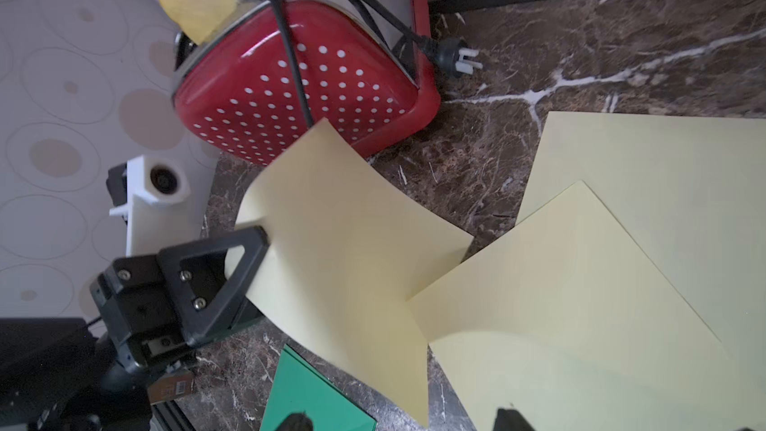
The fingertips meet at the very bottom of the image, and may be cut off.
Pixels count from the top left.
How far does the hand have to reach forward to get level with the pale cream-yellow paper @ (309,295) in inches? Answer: 4 in
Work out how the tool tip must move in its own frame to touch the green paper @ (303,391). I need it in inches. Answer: left: 6 in, down: 11 in and forward: 9 in
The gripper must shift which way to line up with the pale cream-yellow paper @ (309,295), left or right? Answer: left
